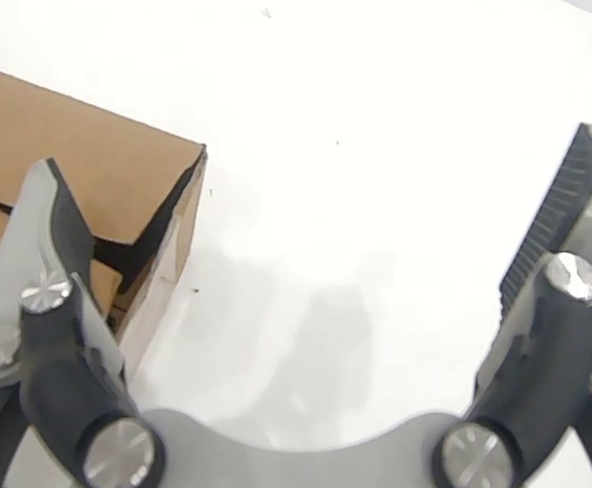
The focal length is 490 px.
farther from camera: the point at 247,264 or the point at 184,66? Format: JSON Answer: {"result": "point at 184,66"}
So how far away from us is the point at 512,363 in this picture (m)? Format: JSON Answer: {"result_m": 0.080}
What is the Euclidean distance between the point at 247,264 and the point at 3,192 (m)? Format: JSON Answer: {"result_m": 0.118}
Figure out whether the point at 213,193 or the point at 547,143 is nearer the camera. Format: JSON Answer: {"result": "point at 213,193"}
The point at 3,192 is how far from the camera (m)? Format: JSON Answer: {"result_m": 0.123}
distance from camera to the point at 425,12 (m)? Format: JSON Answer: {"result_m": 0.346}
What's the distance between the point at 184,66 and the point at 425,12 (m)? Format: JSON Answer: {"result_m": 0.199}
